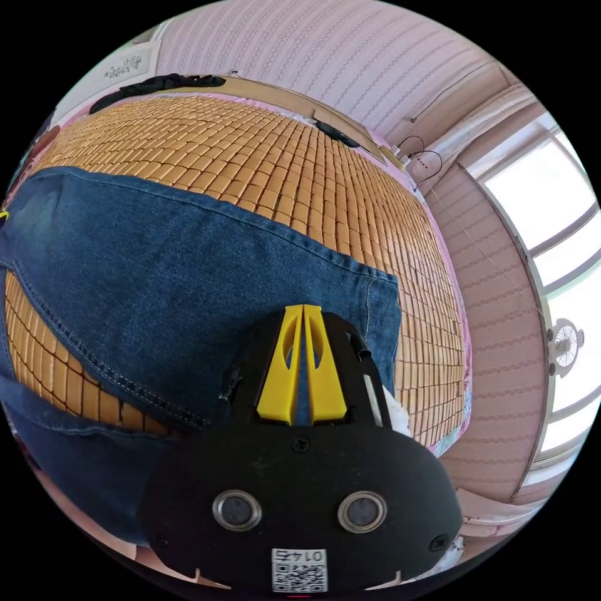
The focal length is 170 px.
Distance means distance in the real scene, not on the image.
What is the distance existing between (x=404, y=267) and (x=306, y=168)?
274mm

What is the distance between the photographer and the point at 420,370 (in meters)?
0.242

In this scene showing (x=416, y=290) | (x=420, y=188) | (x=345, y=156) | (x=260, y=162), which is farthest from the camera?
(x=420, y=188)

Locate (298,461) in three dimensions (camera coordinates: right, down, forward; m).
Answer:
(-0.001, 0.044, 0.039)

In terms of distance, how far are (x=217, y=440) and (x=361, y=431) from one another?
0.152ft

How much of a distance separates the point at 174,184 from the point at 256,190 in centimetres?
11.4

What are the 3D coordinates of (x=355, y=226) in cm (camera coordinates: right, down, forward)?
(9.3, -13.8, 27.4)

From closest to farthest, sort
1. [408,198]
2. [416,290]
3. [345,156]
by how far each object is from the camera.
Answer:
[416,290] → [345,156] → [408,198]

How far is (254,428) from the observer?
1.85 inches

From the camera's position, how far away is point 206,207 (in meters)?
0.152

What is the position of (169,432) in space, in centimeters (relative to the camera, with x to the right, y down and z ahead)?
(-10.5, 10.0, 9.3)

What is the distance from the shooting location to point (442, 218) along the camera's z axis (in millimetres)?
1002

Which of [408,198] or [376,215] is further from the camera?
[408,198]

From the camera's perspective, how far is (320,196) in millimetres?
262

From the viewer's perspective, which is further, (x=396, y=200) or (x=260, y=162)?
(x=396, y=200)

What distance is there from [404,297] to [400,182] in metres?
0.635

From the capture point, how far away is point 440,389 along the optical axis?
26.1 cm

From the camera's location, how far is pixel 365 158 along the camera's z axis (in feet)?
1.593

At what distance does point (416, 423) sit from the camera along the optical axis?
206 mm

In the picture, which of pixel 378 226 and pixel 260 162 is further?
pixel 378 226

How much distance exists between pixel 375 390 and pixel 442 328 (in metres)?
0.389

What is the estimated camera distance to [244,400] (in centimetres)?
6.1

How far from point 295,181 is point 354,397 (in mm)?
309
